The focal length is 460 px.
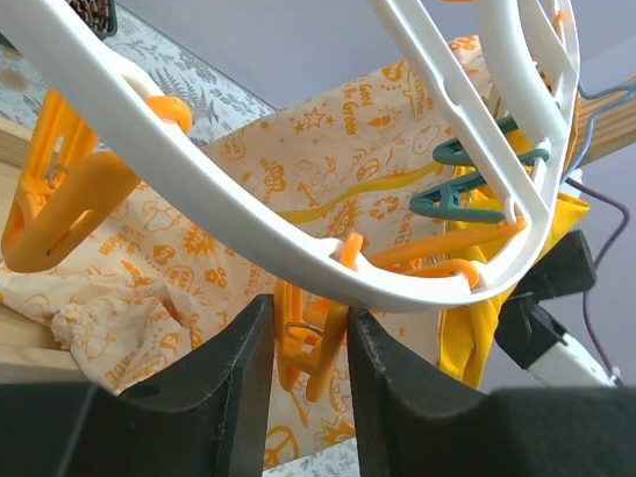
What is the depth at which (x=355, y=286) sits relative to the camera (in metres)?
0.12

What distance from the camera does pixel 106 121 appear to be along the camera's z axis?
87 mm

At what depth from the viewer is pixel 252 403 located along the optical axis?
0.308 feet

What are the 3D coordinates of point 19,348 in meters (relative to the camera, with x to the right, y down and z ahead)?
(-0.250, 0.092, 0.371)

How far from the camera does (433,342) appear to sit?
0.26 meters

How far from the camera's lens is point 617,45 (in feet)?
3.03

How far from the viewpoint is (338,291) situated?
11.8 cm

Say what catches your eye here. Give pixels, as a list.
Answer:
- white hanger [228,197]

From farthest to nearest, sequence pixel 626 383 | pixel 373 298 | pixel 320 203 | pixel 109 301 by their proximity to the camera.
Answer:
pixel 626 383 → pixel 320 203 → pixel 109 301 → pixel 373 298

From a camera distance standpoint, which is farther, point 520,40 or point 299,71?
point 299,71

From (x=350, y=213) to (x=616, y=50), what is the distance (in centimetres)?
81.4

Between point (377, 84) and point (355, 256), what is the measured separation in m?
0.43

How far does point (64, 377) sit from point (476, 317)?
0.36 metres

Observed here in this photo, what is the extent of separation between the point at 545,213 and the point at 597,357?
739 millimetres

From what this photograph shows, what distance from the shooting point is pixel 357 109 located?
519mm

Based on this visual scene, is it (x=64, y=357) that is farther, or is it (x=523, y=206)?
(x=64, y=357)

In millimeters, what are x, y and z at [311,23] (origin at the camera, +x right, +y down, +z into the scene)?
(-12, -384, 826)

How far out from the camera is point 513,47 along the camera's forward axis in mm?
229
